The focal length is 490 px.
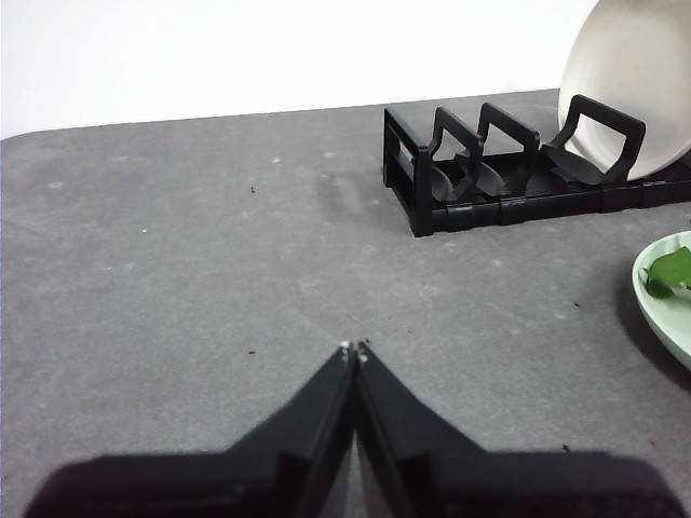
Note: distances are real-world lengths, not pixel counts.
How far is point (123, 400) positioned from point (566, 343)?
10.43 inches

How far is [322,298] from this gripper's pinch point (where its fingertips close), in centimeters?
22.0

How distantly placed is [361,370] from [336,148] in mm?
515

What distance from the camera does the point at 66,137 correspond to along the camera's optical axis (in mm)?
656

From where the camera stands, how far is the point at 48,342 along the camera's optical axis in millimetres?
319

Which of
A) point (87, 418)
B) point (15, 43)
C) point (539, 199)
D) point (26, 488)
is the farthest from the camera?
point (15, 43)

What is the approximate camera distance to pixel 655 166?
1.354 feet

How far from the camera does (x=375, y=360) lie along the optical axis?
118 millimetres

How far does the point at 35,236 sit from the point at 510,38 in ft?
2.216

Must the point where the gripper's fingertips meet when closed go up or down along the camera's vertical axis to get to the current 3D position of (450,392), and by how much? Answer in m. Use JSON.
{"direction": "down", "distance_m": 0.048}

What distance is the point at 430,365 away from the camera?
29.4 cm

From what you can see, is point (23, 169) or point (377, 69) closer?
point (23, 169)

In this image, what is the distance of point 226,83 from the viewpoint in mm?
701

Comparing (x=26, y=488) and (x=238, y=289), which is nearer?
(x=26, y=488)

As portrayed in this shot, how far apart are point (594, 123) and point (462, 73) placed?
1.010 ft

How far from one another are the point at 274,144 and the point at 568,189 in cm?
34.8

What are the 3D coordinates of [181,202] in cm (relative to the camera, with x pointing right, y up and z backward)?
(-16.9, 5.7, -48.5)

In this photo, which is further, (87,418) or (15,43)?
(15,43)

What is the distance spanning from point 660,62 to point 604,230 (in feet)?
0.545

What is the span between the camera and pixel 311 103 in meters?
0.738

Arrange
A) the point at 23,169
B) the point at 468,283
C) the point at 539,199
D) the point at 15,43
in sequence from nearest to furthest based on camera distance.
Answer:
the point at 468,283 < the point at 539,199 < the point at 23,169 < the point at 15,43

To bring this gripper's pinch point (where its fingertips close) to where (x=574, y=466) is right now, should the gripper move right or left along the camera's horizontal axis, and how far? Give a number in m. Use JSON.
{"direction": "right", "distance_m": 0.025}

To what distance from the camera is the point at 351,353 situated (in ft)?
0.401

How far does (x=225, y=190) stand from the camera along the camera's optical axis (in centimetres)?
50.7

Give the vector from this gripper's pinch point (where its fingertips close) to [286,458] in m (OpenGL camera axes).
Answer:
(-0.008, 0.003, 0.074)

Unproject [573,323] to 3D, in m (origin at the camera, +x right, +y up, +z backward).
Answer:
(0.144, -0.042, -0.322)

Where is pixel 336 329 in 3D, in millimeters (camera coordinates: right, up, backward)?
(-11, -46, -323)
